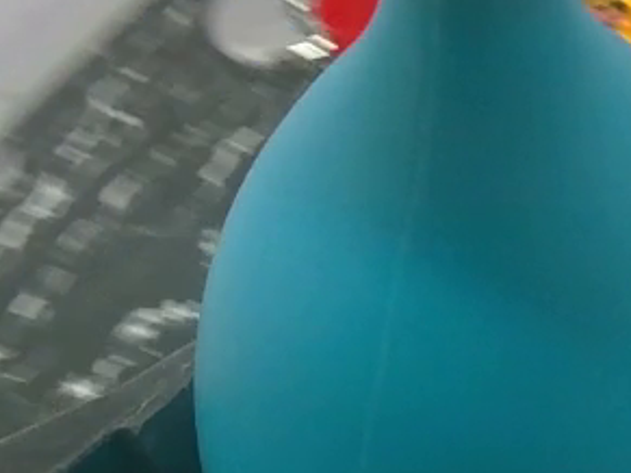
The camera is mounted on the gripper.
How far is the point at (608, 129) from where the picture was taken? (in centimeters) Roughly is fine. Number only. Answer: 8
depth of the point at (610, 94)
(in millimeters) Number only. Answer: 77
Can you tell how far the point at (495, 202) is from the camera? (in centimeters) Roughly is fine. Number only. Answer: 8
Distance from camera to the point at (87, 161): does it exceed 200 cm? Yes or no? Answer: No
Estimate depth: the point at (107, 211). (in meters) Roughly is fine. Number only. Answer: 0.71
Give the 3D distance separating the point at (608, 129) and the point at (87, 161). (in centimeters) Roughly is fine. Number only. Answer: 70
